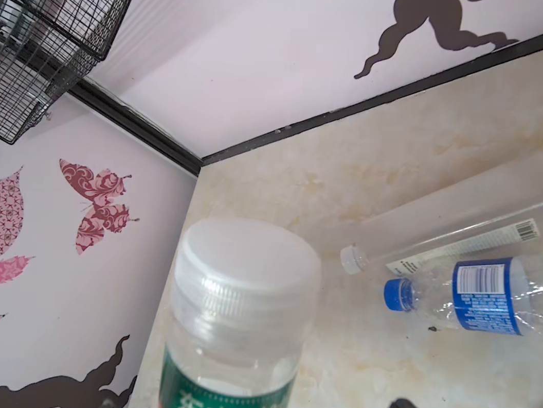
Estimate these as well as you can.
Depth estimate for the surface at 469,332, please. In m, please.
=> 0.327 metres
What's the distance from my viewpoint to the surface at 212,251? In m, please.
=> 0.086 metres
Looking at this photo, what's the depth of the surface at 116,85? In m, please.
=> 0.698 metres
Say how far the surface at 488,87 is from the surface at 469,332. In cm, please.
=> 26.3 centimetres
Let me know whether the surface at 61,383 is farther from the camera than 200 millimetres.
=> Yes
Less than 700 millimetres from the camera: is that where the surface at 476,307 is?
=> Yes
